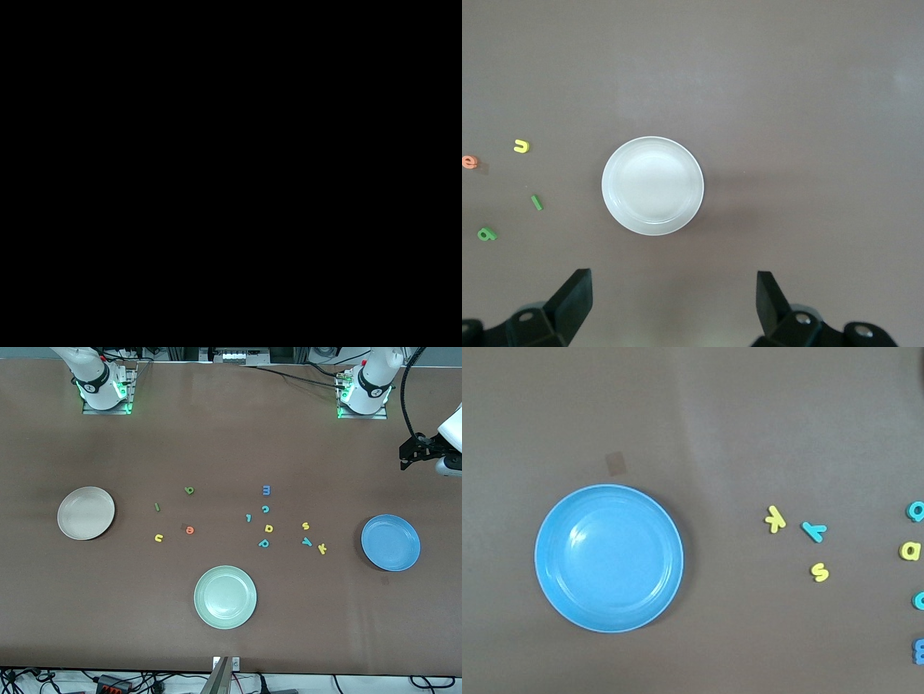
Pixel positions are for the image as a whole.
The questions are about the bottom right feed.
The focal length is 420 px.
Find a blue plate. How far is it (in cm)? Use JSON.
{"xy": [608, 574], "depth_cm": 57.5}
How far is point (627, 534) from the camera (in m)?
0.569
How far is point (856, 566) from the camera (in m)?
0.579
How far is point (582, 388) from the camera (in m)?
0.552
